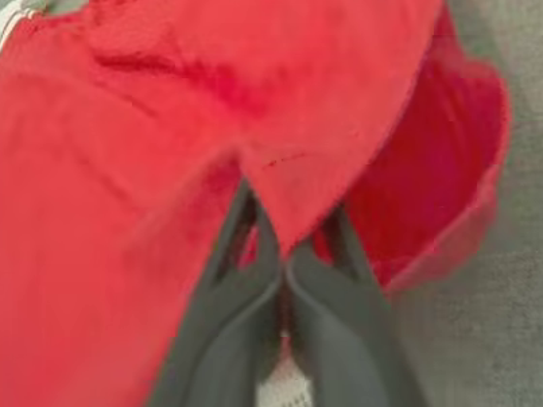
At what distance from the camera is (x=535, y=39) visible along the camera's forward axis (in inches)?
7.47

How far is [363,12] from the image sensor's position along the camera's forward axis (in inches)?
8.17

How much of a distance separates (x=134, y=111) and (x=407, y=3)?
0.429 feet

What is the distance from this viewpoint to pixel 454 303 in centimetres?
17.3

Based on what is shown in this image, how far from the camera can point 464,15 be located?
0.21 metres

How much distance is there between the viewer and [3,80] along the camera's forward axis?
14.17 inches

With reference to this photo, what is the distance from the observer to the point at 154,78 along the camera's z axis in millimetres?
282

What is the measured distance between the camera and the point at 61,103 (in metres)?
0.31

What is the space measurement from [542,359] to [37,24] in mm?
321

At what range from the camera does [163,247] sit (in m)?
0.23

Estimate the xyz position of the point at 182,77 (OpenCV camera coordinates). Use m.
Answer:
(-0.037, -0.052, 0.269)

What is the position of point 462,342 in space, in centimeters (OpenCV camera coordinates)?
(4.7, 3.4, 16.8)

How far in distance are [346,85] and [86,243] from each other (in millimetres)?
124

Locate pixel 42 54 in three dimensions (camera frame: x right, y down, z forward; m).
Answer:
(-0.123, -0.080, 0.346)

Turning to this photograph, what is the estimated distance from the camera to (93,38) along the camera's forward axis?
0.32m
